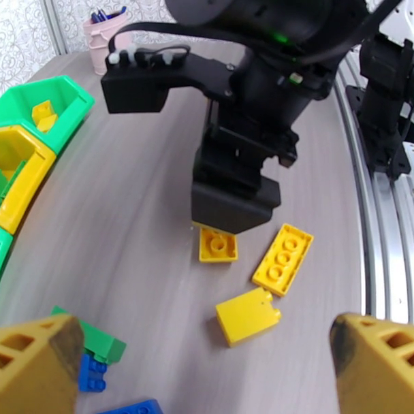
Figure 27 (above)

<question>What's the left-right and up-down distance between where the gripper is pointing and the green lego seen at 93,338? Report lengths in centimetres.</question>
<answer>8.6 cm left and 10.0 cm down, roughly.</answer>
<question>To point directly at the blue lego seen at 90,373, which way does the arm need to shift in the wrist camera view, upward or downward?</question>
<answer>It has to go down to point at the blue lego seen at 90,373.</answer>
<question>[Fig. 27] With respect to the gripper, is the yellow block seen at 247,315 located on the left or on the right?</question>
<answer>Right, judging by the image.</answer>
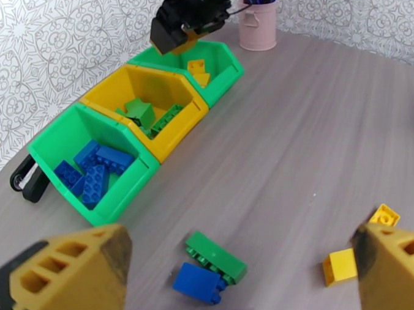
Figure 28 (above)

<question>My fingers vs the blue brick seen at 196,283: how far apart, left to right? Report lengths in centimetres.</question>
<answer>Something like 4.0 cm left.</answer>
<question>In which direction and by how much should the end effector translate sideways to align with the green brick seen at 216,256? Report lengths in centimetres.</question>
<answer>Probably 2.2 cm left.</answer>
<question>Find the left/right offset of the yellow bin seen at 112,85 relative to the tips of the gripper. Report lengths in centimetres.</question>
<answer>Estimate: 21.8 cm left.</answer>
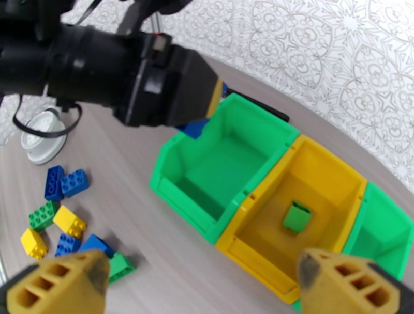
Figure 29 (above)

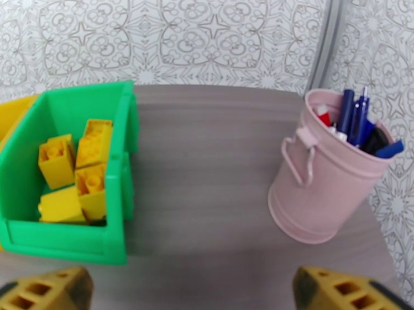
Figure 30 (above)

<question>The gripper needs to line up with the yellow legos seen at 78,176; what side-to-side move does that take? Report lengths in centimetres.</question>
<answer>I'd say 10.2 cm left.</answer>
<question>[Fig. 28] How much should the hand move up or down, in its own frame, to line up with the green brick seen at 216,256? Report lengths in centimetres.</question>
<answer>Nudge it 13.6 cm down.</answer>
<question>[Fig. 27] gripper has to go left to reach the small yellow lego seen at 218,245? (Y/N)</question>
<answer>N</answer>
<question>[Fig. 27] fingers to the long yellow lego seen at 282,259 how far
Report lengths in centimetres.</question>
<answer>Something like 16.8 cm.</answer>
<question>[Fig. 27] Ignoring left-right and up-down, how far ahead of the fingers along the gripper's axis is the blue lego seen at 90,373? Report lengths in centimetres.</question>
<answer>It's 3.5 cm.</answer>
